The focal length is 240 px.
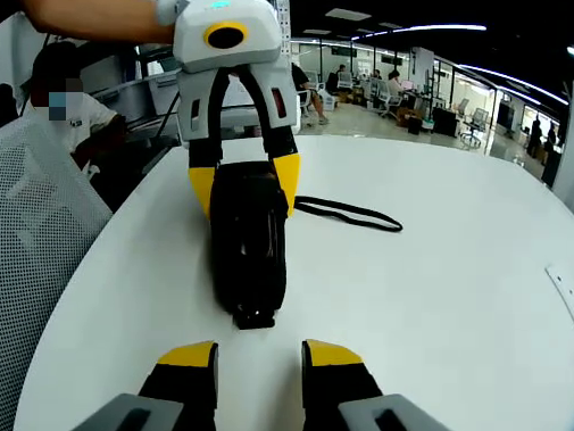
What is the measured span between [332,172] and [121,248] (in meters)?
0.295

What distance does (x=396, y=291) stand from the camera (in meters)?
0.170

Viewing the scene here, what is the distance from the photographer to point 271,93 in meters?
0.166

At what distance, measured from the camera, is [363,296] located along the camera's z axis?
168 millimetres

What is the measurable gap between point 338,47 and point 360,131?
3.341m

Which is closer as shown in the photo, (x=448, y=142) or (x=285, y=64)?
(x=285, y=64)

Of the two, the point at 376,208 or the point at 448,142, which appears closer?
the point at 376,208

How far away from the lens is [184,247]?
21.0 cm

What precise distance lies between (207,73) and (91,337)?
0.741 ft

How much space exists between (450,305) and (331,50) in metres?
6.528

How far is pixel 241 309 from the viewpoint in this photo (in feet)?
0.464

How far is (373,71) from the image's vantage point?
5125mm

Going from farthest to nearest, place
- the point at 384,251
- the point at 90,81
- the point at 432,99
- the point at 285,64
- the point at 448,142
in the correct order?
the point at 432,99, the point at 448,142, the point at 90,81, the point at 384,251, the point at 285,64

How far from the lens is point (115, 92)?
3.030 ft

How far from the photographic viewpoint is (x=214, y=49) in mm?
131

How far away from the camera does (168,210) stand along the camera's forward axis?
0.264 metres

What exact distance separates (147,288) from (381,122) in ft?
15.457

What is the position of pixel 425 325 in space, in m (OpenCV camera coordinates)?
(0.105, 0.078, 0.142)

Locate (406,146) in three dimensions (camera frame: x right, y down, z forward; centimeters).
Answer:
(28.2, -16.4, 49.8)

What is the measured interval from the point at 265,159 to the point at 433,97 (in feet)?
16.833

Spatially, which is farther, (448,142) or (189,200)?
(448,142)

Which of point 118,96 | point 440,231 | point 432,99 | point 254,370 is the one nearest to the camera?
point 254,370

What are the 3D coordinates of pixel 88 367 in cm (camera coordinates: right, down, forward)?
(-13.6, 10.6, 9.8)
